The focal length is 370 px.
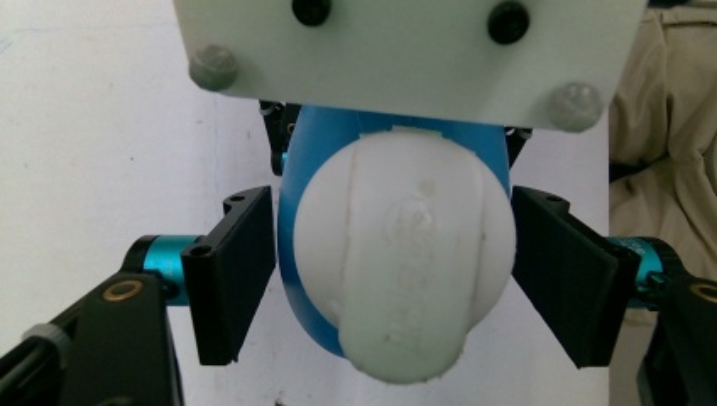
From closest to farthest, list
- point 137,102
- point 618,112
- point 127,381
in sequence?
point 127,381, point 137,102, point 618,112

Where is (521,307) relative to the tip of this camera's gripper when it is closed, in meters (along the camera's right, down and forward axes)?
(0.116, 0.073, 0.169)

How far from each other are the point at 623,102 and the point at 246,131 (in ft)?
1.27

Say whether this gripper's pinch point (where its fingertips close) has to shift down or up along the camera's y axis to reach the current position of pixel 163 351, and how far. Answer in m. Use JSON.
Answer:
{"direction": "down", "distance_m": 0.021}

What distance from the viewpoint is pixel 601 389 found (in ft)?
0.93

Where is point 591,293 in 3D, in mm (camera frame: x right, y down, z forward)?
(64, 25, 101)

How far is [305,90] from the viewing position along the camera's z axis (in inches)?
2.10

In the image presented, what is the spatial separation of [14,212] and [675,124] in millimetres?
628

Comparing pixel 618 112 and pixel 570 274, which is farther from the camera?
pixel 618 112

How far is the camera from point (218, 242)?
3.99 inches

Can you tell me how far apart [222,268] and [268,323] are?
204mm

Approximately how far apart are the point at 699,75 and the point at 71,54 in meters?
0.57

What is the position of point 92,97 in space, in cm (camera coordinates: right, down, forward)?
(-20.6, -8.2, 28.2)

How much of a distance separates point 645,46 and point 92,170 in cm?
53.5

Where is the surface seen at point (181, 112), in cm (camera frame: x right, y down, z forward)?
(-13.6, -7.0, 28.1)

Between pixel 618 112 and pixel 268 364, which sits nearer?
pixel 268 364

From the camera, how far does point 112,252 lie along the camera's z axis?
285 millimetres

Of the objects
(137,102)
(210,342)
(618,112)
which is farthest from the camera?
(618,112)

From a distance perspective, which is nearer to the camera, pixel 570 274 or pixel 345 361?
pixel 570 274

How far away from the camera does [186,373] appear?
286 millimetres

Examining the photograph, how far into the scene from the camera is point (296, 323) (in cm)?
28.4

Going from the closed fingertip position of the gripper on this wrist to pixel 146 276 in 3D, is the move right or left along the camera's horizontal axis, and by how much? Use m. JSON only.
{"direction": "left", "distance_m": 0.063}

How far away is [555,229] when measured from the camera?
117 millimetres

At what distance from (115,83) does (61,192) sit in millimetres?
95

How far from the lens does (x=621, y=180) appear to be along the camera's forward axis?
0.48m

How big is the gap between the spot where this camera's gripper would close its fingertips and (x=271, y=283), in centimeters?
19.4

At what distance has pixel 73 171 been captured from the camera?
283 mm
